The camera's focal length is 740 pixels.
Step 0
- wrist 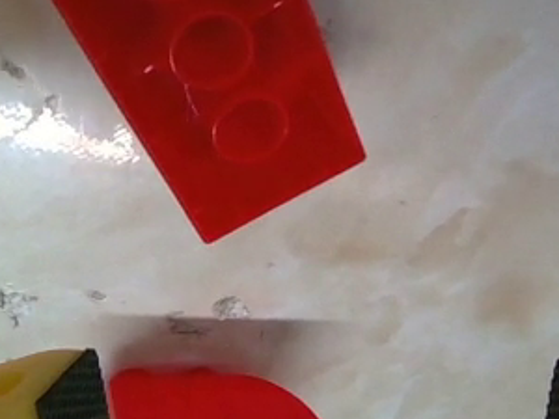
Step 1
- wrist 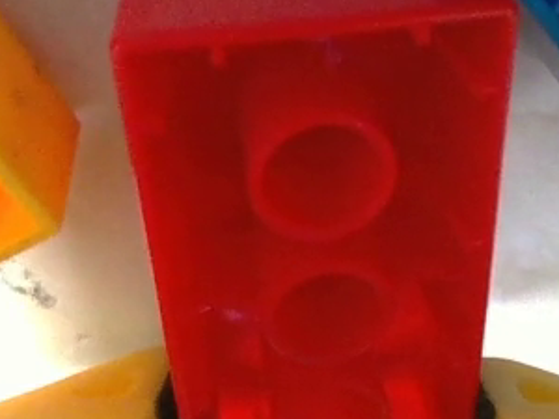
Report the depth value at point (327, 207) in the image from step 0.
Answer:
16.3 cm
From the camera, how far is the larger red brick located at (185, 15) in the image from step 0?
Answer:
10.2 cm
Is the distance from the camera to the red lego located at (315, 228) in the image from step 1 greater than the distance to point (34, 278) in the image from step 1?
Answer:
no
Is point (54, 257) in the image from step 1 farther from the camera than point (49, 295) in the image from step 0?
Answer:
no
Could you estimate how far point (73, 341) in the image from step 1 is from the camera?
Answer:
9.9 cm
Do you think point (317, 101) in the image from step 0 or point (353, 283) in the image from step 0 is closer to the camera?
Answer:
point (317, 101) in the image from step 0
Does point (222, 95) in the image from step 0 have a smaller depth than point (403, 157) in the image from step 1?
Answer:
no
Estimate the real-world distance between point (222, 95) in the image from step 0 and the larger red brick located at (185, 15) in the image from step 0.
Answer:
1.5 cm
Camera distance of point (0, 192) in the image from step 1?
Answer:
6.3 cm
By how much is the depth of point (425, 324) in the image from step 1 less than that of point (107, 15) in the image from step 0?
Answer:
2.6 cm
